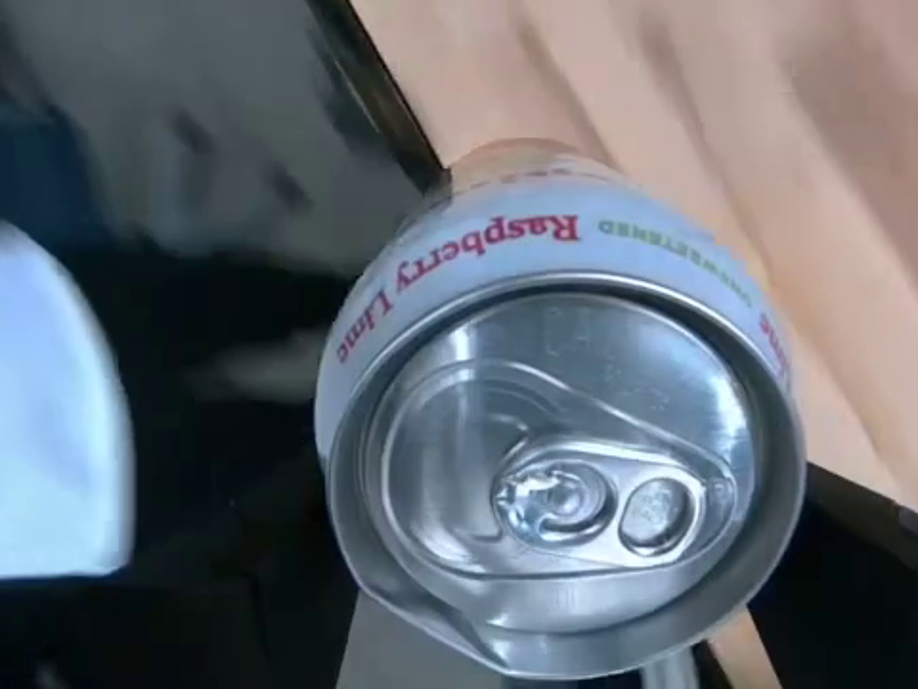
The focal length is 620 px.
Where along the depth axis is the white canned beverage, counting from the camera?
About 7.4 cm.

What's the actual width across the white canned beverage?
About 6.6 cm.

